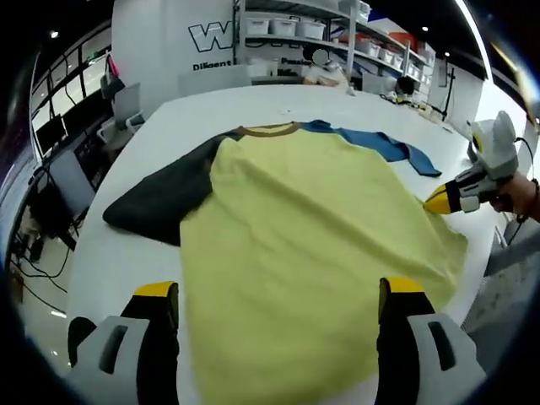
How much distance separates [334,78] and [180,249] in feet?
6.802

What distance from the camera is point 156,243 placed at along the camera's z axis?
0.538 ft

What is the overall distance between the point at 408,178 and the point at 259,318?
1.068 ft

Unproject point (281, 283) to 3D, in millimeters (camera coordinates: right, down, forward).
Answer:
(6, 69, 142)

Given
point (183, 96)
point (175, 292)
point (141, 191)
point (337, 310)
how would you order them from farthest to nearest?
point (183, 96)
point (141, 191)
point (337, 310)
point (175, 292)

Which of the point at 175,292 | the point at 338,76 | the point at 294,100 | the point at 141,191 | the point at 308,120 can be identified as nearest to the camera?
the point at 175,292

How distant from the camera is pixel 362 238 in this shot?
168 mm

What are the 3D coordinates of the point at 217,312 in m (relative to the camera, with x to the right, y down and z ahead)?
(-0.047, 0.090, 0.121)

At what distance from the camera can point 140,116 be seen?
1280mm

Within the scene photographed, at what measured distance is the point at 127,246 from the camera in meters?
0.156

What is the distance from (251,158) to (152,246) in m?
0.174

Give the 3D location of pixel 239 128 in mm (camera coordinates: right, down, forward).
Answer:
(-73, -154, 347)

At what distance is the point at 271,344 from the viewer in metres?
0.105

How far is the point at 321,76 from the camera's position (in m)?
1.520

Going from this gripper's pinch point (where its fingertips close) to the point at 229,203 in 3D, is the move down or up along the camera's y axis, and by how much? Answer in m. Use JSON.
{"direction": "up", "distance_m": 0.049}

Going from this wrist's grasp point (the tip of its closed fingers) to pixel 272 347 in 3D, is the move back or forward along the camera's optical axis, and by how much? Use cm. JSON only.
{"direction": "back", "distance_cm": 2.1}

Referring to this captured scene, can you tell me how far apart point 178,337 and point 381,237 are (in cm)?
22.1

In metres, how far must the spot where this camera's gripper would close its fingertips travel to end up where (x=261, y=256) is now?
0.036

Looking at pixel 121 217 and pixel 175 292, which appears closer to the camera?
pixel 175 292

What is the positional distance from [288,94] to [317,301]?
2.551 feet

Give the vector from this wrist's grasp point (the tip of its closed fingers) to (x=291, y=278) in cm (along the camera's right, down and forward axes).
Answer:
(1.8, 1.5, 2.1)

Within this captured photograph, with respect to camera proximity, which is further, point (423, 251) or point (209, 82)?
point (209, 82)

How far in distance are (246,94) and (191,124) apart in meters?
0.370

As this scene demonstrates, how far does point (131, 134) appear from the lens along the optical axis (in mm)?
1237

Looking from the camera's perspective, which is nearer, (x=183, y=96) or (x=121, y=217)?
(x=121, y=217)

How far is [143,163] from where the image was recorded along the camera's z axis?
0.282m

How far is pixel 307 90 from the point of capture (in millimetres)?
776
